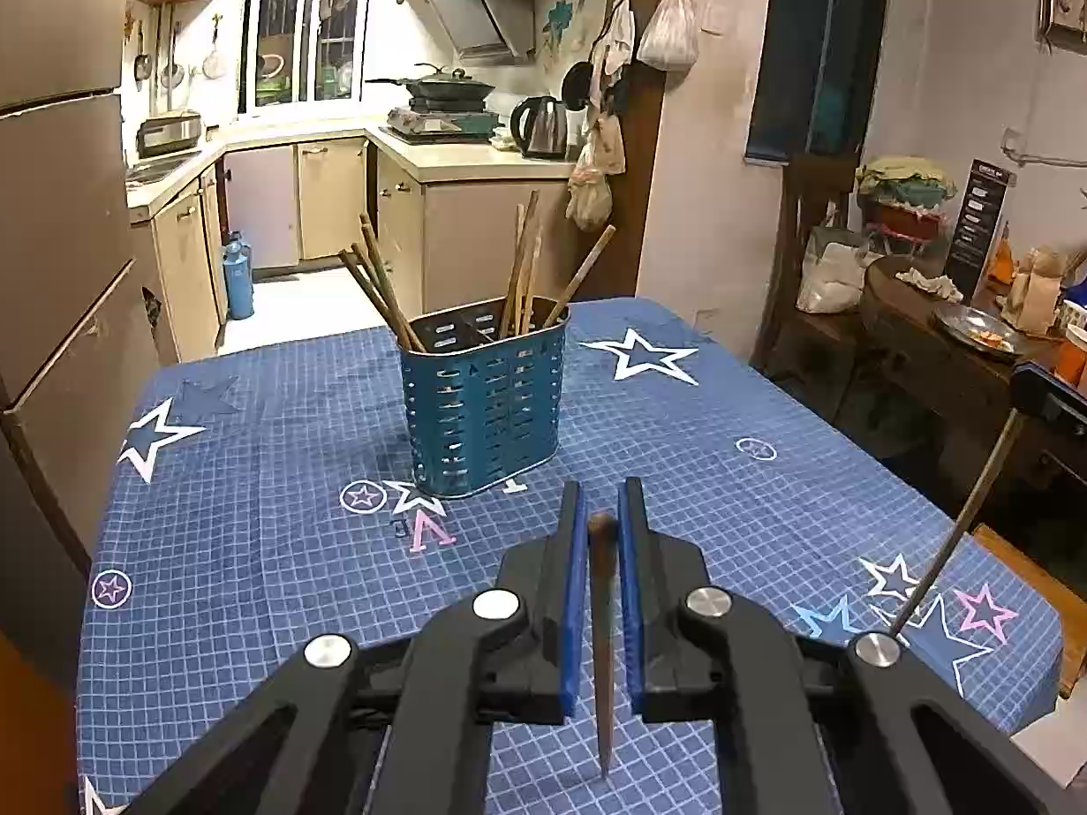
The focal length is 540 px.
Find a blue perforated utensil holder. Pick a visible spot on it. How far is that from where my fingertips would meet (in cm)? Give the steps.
Where the fingertips would meet: at (603, 511), depth ~ 13.1 cm
Blue perforated utensil holder: at (484, 396), depth ~ 41.9 cm
Forward = object depth - fingertip depth = 41.9 - 13.1 = 28.8 cm
Right of the fingertips ~ -9.4 cm
Down from the fingertips ~ -1.4 cm
Straight-line distance = sqrt(forward**2 + right**2 + down**2) = sqrt(28.8**2 + (-9.4)**2 + (-1.4)**2) = 30.3 cm
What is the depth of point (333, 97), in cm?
272.1
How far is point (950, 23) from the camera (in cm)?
157.9
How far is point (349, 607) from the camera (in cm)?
33.0
